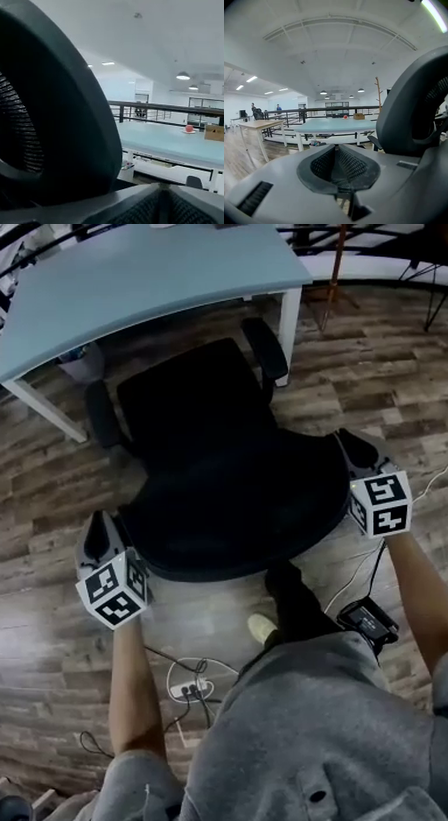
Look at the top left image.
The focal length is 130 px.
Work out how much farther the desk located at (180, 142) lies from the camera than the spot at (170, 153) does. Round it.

16 centimeters

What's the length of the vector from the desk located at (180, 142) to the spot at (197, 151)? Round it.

20 centimeters

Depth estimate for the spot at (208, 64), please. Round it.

531 centimeters

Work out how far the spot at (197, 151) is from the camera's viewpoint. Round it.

71 centimeters

